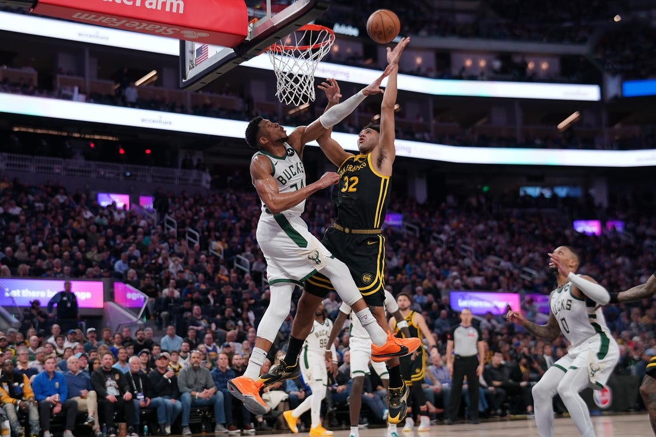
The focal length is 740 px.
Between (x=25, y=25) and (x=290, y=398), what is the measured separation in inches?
751

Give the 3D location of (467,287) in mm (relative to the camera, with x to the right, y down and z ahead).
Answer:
(4841, 2410, 25750)

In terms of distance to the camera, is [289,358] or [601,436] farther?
[601,436]

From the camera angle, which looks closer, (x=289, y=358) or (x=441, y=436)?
(x=289, y=358)

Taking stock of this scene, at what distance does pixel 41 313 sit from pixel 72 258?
3827 millimetres

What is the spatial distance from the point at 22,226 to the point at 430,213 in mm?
19034

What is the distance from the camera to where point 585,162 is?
121ft

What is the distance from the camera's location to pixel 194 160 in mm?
32688

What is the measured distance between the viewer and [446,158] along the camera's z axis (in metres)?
35.3

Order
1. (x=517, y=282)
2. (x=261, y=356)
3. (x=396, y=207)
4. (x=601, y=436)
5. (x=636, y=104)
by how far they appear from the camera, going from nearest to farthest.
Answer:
1. (x=261, y=356)
2. (x=601, y=436)
3. (x=517, y=282)
4. (x=396, y=207)
5. (x=636, y=104)

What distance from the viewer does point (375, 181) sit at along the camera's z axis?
24.0 feet

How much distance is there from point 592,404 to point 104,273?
1232 centimetres

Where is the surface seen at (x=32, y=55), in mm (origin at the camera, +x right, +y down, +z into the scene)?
(-12243, -6777, 30656)

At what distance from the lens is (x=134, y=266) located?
1938 cm

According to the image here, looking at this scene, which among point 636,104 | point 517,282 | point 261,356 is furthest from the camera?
point 636,104

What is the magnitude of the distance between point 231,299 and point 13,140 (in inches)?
548

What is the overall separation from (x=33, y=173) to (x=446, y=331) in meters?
16.1

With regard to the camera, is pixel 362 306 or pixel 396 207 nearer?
pixel 362 306

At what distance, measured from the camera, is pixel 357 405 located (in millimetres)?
10117

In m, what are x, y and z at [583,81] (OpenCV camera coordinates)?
(13.21, -7.10, 38.25)

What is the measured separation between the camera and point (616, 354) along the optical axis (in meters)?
7.34

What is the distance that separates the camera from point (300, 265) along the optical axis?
6809 mm

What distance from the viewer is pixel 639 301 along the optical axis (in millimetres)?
26312
